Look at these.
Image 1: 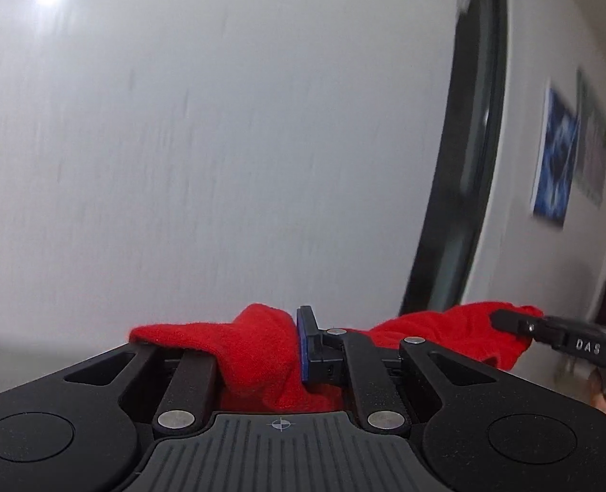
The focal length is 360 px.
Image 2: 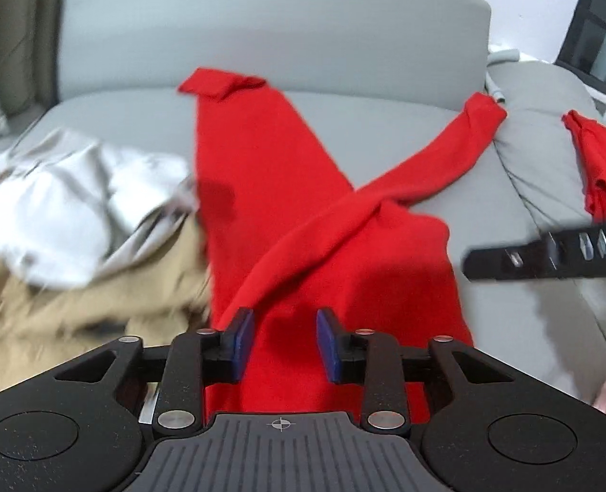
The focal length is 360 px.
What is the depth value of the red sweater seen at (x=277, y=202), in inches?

I'd estimate 15.2 inches.

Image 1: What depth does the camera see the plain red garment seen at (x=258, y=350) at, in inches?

Looks like 3.9 inches.

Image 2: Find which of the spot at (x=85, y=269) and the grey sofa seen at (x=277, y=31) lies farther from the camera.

The grey sofa seen at (x=277, y=31) is deeper.

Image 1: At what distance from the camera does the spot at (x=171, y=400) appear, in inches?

2.7 inches or so.

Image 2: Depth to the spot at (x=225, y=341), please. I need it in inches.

Approximately 4.0 inches.

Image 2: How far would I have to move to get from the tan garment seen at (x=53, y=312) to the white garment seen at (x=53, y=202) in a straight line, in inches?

I'd say 3.3 inches.

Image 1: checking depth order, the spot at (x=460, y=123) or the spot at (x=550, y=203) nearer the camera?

The spot at (x=460, y=123).

